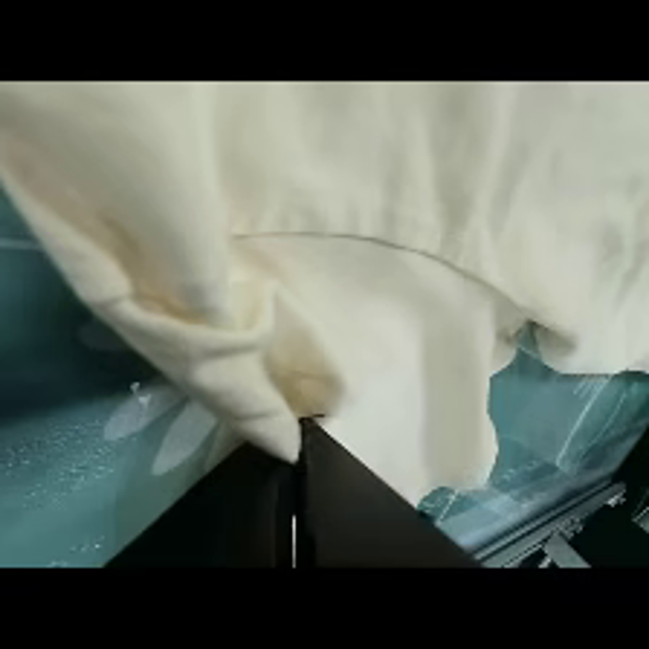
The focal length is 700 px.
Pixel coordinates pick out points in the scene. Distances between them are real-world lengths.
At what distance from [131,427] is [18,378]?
33mm

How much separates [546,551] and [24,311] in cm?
56.6

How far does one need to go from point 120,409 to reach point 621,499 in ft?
2.042

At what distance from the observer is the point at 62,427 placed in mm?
143

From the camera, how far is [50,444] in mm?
143

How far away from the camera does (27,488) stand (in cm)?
14.6

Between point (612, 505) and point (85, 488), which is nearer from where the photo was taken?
point (85, 488)

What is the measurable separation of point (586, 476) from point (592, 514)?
0.086 m

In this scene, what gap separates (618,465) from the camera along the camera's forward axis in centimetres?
64.8

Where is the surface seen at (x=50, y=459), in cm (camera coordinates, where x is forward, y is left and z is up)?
(14.6, 5.3, -2.6)

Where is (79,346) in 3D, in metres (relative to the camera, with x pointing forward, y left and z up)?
(0.134, 0.043, -0.002)

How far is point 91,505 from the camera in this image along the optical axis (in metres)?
0.163

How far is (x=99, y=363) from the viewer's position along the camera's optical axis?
0.139 m

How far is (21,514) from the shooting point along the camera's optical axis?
149 mm

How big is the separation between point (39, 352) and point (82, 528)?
0.056m

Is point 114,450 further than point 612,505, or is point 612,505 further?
point 612,505

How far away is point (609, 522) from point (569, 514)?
0.075m

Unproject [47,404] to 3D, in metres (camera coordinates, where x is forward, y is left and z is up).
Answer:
(0.136, 0.050, -0.013)

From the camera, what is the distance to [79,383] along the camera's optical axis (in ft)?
0.456

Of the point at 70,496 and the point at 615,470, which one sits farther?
the point at 615,470

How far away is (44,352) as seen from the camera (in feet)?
0.423
